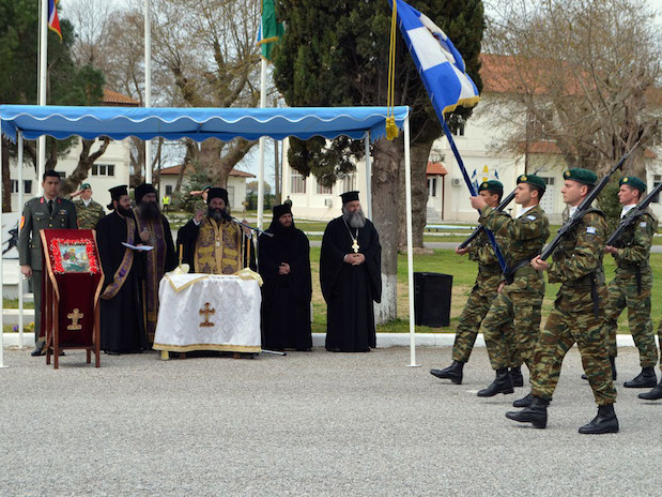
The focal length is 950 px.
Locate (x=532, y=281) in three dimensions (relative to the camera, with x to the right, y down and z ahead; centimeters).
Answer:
(170, 28, 806)

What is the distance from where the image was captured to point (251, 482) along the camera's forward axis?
555 cm

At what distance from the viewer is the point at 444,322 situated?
1295 cm

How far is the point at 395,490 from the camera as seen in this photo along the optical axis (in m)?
5.44

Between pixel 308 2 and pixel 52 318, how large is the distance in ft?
19.6

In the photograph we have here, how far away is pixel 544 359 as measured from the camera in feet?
23.8

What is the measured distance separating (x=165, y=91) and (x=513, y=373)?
111 ft

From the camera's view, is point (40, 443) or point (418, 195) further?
point (418, 195)

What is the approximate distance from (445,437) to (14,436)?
3033 millimetres

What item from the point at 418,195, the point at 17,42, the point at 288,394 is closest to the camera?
the point at 288,394

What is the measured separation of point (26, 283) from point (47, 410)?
7.40m

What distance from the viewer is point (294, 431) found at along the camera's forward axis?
22.8 feet

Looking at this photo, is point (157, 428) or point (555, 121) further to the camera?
point (555, 121)

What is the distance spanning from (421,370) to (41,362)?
13.5 ft

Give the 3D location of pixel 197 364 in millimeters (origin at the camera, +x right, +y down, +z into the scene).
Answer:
(-1435, 1246, 10234)

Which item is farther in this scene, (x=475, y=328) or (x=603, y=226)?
(x=475, y=328)

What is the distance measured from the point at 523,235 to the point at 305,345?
175 inches

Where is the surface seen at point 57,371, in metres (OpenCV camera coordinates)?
(-2.78, 1.24, 9.69)

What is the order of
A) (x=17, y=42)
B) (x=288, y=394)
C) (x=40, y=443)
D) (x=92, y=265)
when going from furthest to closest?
(x=17, y=42) > (x=92, y=265) > (x=288, y=394) > (x=40, y=443)

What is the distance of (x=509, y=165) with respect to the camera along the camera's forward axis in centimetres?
5204

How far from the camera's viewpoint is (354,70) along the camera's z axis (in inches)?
536

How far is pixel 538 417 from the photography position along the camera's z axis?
282 inches

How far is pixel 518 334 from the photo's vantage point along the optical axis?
8.28 m
